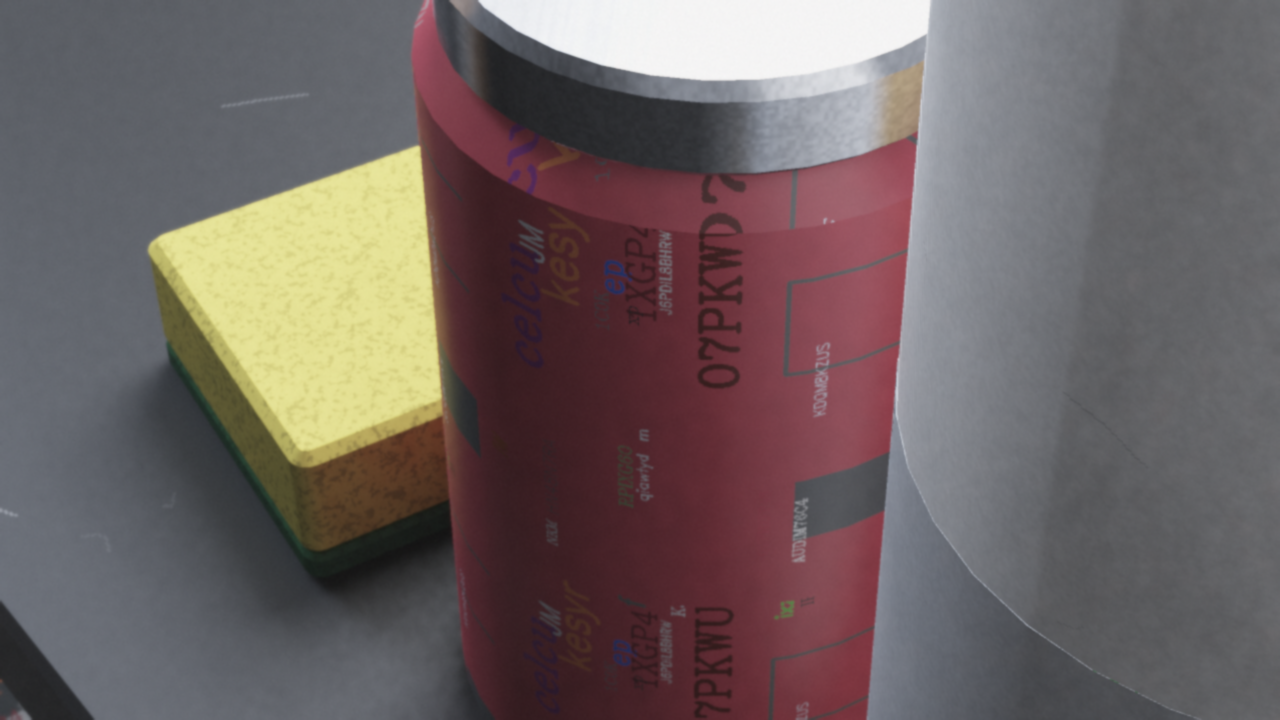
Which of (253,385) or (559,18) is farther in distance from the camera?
(253,385)

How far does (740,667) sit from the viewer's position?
366mm

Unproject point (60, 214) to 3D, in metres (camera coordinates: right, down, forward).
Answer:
(-0.123, -0.031, 0.520)

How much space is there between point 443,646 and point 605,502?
9.4cm

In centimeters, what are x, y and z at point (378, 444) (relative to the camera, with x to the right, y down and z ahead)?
(-4.6, 1.5, 42.7)

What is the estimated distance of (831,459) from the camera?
0.340 metres

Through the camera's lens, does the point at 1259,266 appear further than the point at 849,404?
No

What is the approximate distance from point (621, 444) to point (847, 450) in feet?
0.104

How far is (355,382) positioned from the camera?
43.5 cm

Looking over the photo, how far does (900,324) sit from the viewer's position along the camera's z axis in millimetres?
329

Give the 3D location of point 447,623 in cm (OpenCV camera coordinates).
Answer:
(-3.4, 4.7, 43.4)

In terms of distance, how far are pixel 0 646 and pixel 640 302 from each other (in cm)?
18.4

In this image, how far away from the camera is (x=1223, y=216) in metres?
0.184

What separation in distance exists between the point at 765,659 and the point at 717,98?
0.334 feet

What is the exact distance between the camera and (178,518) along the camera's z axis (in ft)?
1.488

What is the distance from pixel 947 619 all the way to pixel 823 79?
0.086 meters

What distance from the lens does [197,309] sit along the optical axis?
17.75 inches

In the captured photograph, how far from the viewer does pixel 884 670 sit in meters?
0.266

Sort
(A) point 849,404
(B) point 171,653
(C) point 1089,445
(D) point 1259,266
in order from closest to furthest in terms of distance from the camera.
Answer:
(D) point 1259,266 < (C) point 1089,445 < (A) point 849,404 < (B) point 171,653

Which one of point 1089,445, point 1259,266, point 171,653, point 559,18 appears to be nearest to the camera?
point 1259,266

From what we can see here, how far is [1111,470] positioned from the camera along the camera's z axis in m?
0.207

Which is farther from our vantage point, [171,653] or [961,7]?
[171,653]

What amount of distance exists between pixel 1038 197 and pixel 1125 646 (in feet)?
0.147
